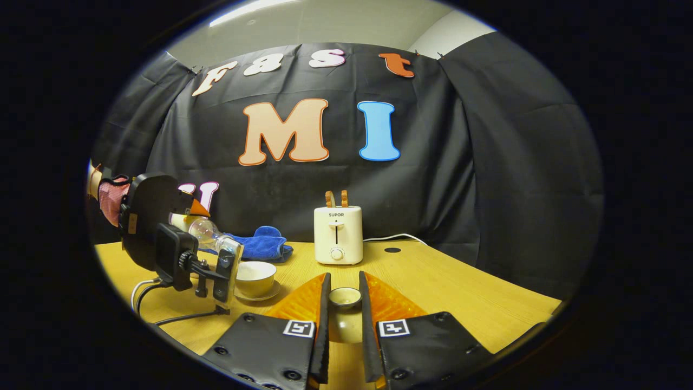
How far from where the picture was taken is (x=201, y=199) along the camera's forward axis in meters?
0.623

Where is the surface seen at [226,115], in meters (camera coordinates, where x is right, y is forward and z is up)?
(-0.601, 0.615, 0.469)

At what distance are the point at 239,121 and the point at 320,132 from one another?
1.357 ft

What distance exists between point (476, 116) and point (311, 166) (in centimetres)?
77.1

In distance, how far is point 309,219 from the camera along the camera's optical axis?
69.6 centimetres

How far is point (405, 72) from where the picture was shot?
70.6 centimetres

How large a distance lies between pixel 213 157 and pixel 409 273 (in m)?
0.922

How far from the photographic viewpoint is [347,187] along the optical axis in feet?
2.255

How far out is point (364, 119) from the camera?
0.668 metres

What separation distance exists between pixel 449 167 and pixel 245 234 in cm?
93.0

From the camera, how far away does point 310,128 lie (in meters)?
0.655

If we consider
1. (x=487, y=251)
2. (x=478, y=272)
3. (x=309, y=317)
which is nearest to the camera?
(x=309, y=317)

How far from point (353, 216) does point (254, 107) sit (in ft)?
2.393

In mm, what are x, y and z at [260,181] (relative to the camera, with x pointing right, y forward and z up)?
(-365, 658, 84)

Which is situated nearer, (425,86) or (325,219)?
(325,219)

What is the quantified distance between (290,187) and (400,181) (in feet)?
1.439

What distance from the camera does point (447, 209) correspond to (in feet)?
2.028

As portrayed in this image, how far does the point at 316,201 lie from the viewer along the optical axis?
2.281ft

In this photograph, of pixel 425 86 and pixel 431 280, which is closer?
pixel 431 280

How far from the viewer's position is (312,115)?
2.143 feet

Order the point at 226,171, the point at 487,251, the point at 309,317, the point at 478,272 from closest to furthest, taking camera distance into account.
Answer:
1. the point at 309,317
2. the point at 478,272
3. the point at 487,251
4. the point at 226,171

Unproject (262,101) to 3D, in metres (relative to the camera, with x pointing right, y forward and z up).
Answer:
(-0.405, 0.631, 0.527)

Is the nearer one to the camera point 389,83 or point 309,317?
point 309,317
